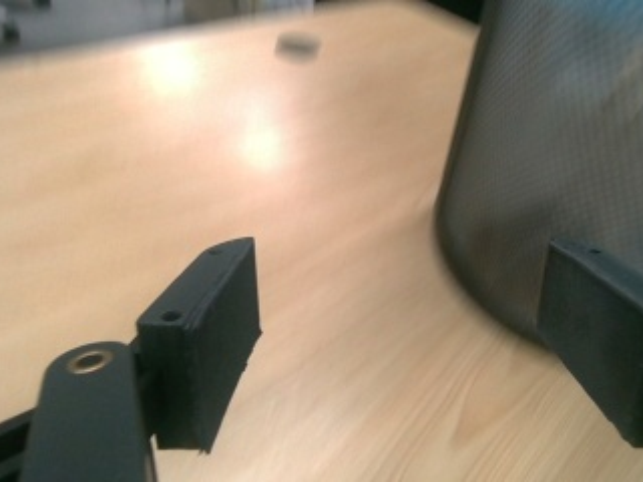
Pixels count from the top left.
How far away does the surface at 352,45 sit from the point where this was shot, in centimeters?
51.7 centimeters

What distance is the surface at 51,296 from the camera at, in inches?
9.7 inches

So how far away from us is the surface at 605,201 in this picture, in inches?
6.9 inches

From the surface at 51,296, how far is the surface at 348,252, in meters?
0.170 meters

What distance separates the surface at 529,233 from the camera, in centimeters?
20.7 centimeters

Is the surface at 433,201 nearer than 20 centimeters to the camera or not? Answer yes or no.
no

